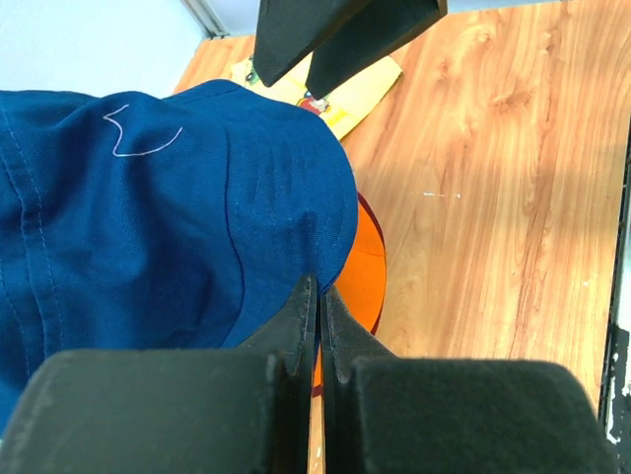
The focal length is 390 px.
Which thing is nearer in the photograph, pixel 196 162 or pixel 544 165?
pixel 196 162

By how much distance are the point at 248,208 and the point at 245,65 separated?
59.2cm

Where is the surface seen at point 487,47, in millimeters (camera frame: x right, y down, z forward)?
(214, -248, 491)

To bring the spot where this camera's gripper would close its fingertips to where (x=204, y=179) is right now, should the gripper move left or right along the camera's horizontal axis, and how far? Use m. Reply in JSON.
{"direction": "left", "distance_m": 0.048}

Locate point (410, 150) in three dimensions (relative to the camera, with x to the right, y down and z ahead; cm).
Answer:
(10.9, -11.0, 47.0)

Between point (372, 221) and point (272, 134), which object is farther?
point (372, 221)

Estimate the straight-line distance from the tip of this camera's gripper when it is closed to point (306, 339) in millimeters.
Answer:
61

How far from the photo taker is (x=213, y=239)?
159 mm

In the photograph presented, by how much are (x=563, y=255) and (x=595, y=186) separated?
0.08 meters

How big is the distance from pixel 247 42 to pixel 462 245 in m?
0.56

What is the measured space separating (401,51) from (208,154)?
0.47 m

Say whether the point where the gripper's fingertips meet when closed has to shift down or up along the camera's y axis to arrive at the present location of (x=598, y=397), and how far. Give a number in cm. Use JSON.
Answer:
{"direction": "down", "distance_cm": 10.7}

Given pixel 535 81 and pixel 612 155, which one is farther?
pixel 535 81

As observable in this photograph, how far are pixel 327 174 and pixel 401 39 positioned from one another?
0.10m

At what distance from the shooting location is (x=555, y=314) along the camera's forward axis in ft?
1.11

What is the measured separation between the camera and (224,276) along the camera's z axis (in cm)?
15.9

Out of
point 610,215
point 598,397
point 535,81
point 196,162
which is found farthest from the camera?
point 535,81

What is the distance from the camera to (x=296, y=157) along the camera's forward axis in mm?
168

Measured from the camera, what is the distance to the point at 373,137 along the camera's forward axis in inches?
19.70

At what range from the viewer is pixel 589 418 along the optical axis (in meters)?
0.03

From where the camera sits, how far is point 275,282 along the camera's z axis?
0.15 m

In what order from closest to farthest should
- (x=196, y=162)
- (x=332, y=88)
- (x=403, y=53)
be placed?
(x=196, y=162) < (x=332, y=88) < (x=403, y=53)

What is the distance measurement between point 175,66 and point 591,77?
2.290ft

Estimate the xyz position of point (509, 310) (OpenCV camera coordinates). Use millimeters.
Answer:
(174, 65, 355)

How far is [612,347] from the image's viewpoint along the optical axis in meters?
0.31

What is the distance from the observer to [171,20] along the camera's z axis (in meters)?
0.73

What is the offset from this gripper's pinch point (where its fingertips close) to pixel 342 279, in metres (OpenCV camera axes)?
(0.015, 0.009, 0.116)
